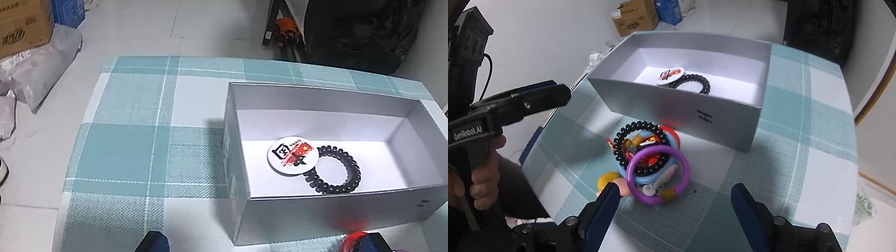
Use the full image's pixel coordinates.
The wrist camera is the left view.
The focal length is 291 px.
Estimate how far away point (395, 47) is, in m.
0.463
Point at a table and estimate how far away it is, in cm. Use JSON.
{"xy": [132, 134], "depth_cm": 22.8}
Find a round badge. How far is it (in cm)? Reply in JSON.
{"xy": [291, 156], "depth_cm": 23.7}
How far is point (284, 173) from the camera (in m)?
0.230
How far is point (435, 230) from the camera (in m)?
0.231
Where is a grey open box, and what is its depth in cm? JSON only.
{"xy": [358, 215], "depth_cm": 18.6}
